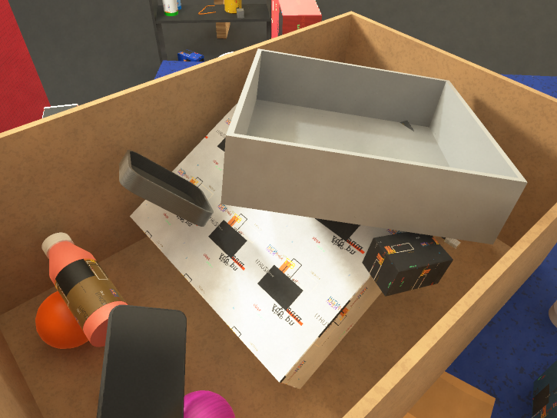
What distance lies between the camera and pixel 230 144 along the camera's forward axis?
34.5 cm

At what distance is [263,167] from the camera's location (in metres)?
0.354

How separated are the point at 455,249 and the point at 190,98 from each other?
0.414 meters

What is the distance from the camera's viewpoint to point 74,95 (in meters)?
2.140

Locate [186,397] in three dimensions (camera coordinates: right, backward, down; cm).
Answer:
(-8.6, -40.4, 17.5)

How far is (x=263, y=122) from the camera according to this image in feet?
1.702

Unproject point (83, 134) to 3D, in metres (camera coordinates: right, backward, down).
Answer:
(-0.207, -0.467, -0.079)

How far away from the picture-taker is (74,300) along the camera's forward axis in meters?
0.428

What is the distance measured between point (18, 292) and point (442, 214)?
19.09 inches

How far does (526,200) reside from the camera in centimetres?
56.4

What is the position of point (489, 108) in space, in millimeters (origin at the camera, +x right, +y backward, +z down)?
(267, -547, -127)

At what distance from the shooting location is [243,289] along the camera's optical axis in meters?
0.441

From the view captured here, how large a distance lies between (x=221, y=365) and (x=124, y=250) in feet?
0.722

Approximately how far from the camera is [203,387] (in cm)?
46.7

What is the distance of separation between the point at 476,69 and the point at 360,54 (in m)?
0.188

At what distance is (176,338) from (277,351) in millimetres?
95

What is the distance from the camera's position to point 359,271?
404mm
